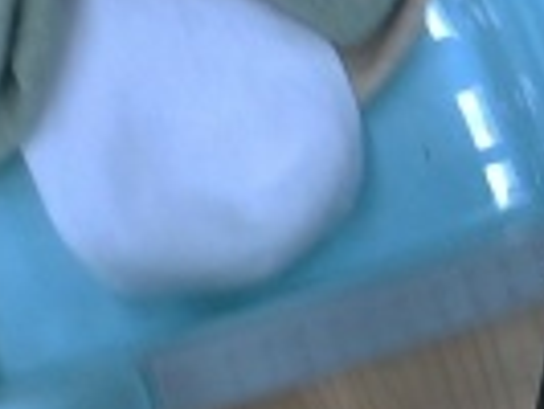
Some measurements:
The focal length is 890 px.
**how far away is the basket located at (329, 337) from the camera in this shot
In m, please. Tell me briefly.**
Roughly 0.146 m from the viewpoint.

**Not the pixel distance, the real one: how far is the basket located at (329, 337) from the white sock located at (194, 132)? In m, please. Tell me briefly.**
Looks like 0.078 m.

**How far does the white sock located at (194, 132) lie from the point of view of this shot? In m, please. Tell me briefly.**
Maybe 0.208 m.

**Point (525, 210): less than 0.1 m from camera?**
no

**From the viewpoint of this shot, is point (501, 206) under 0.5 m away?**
yes

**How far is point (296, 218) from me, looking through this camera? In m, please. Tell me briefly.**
0.209 m from the camera.

